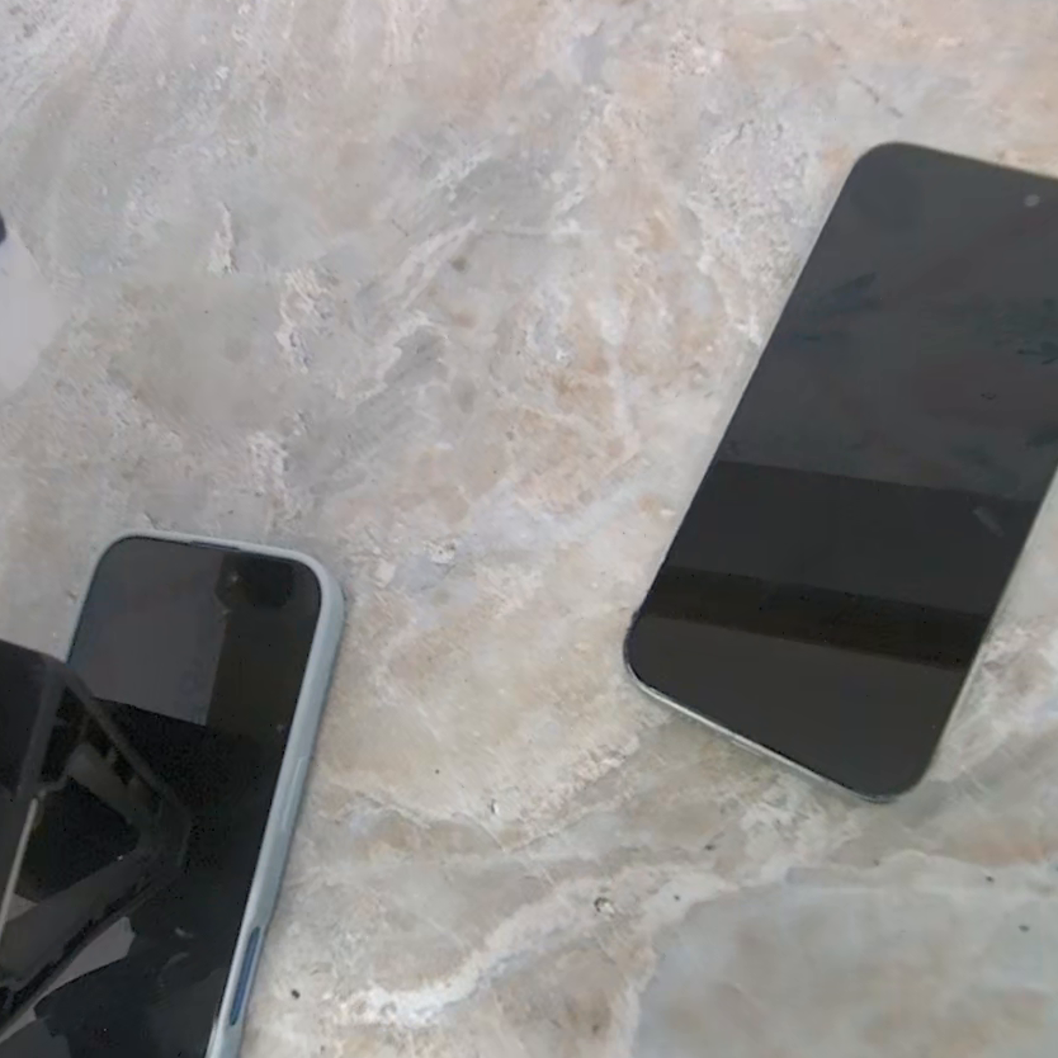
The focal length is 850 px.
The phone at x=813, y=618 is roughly 6.9 centimeters across.
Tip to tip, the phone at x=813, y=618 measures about 14.6 centimeters.
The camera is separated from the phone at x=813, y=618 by 19.2 centimeters.
